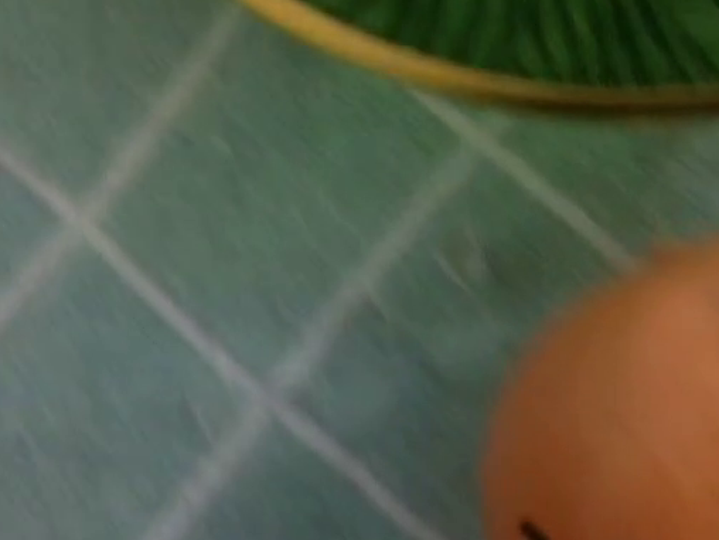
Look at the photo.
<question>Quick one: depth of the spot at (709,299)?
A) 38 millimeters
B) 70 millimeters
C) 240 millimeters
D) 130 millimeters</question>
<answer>D)</answer>
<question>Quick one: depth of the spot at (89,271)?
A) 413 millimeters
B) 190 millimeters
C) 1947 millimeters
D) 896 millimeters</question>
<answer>B)</answer>
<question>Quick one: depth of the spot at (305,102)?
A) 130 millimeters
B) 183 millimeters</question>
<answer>B)</answer>
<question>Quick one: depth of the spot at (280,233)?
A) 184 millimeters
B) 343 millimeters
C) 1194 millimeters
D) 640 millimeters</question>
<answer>A)</answer>
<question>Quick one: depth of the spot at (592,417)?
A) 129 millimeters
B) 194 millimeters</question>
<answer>A)</answer>
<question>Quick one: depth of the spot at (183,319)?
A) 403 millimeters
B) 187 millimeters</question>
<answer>B)</answer>
